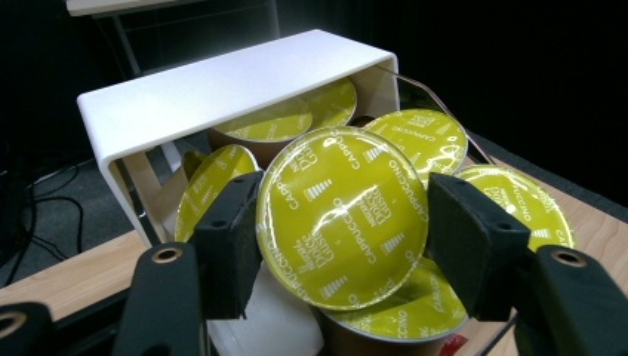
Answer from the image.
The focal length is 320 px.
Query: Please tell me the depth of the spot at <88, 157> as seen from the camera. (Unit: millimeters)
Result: The depth is 1646 mm.
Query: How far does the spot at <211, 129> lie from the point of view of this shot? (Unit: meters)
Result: Roughly 0.132 m.
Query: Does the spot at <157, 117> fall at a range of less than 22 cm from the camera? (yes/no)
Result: Yes.
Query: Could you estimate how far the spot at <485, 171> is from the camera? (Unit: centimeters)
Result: That's 12.5 cm.
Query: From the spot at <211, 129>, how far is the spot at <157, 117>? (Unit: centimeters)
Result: 2.0 cm
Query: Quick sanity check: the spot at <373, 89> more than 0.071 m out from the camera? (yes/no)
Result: Yes.
